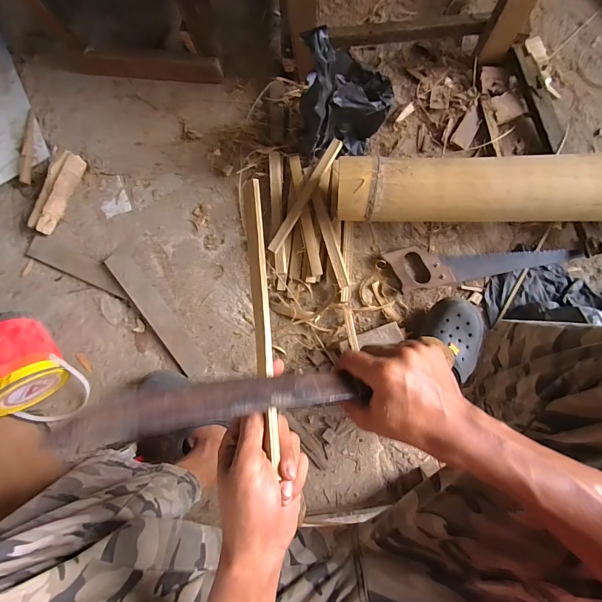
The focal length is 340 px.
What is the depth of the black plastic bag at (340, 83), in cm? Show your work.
Edges: (321, 26), (321, 154)
Real size ≈ 24.2 cm
Size in the image = 154 - 26 = 128 px
Depth = focal length · real size / size in the image = 340 · 24.2 / 128 = 64.3 cm
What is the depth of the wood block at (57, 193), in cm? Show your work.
Edges: (75, 154), (36, 232)
Real size ≈ 20.5 cm
Size in the image = √((75 - 36)² + (232 - 154)²) = 87 px
Depth = focal length · real size / size in the image = 340 · 20.5 / 87 = 80.1 cm
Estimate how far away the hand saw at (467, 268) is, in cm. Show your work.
Edges: (398, 279), (577, 250)
Real size ≈ 37.8 cm
Size in the image = √((577 - 398)² + (279 - 250)²) = 181 px
Depth = focal length · real size / size in the image = 340 · 37.8 / 181 = 71.0 cm
